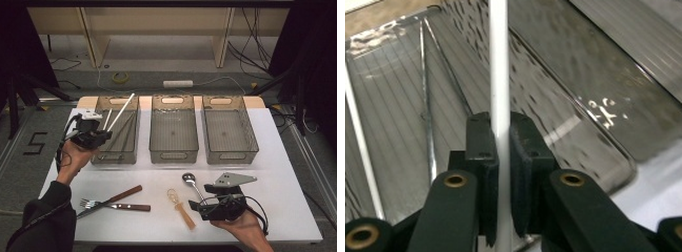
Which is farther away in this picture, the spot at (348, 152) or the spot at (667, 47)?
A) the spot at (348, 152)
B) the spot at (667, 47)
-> B) the spot at (667, 47)
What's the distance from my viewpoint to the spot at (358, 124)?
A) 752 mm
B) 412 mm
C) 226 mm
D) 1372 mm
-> C) 226 mm
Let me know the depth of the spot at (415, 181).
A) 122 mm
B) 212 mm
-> B) 212 mm
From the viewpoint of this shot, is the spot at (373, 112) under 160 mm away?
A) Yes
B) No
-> B) No
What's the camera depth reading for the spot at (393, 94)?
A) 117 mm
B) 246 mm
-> B) 246 mm
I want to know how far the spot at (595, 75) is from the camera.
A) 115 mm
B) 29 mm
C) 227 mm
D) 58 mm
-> C) 227 mm
